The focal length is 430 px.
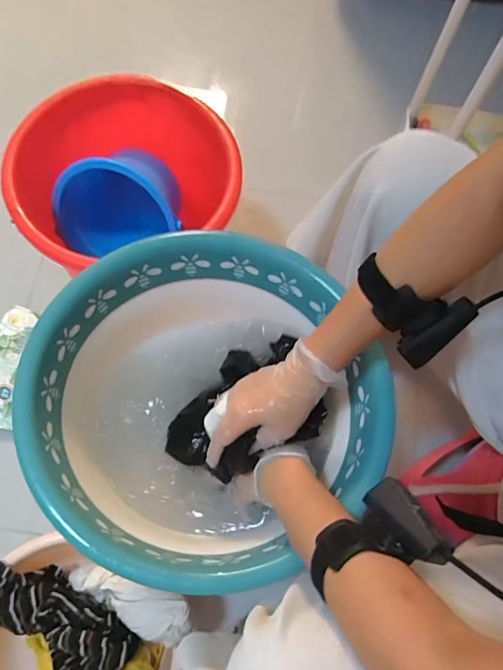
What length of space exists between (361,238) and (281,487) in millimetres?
270

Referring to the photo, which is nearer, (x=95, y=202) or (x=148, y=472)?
(x=148, y=472)

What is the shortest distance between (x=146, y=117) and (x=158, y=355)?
42.8cm

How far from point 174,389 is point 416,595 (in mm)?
362

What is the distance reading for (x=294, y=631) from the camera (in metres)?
0.298

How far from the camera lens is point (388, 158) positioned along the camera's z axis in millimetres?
479

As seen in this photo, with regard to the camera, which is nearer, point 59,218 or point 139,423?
point 139,423

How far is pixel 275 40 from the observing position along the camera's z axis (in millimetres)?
1616

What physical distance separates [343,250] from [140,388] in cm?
29.1

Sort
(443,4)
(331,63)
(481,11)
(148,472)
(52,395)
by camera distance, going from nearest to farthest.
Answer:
1. (52,395)
2. (148,472)
3. (481,11)
4. (443,4)
5. (331,63)

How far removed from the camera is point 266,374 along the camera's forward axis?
1.466ft

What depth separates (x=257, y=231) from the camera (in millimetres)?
1090

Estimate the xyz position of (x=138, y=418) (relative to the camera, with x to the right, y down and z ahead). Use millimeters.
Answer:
(-141, 111, 523)

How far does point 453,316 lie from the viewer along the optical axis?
392 mm

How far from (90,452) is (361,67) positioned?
1627mm

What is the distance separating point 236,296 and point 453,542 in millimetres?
413

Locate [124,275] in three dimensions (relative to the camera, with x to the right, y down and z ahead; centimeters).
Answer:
(-14.4, -5.9, 50.0)

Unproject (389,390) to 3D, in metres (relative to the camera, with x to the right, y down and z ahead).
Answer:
(0.139, 0.063, 0.440)

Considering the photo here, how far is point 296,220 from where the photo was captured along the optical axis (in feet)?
3.522

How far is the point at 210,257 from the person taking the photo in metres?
0.523

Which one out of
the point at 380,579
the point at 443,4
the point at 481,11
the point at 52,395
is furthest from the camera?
the point at 443,4

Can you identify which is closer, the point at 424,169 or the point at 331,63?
the point at 424,169

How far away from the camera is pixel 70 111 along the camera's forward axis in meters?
0.730
